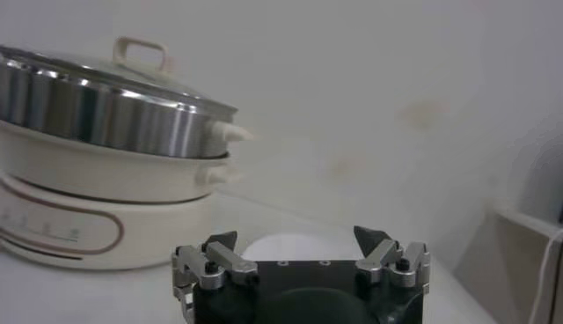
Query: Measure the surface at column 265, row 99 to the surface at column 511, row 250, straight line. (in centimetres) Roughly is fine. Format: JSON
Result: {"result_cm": 69}
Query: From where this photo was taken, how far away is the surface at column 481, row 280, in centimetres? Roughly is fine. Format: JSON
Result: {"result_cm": 74}
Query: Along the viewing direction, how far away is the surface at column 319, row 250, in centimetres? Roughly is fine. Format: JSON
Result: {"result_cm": 53}
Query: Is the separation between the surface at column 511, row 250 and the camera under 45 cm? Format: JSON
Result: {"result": false}
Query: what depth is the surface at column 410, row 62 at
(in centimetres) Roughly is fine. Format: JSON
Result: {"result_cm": 71}
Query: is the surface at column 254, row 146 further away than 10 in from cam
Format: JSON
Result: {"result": true}
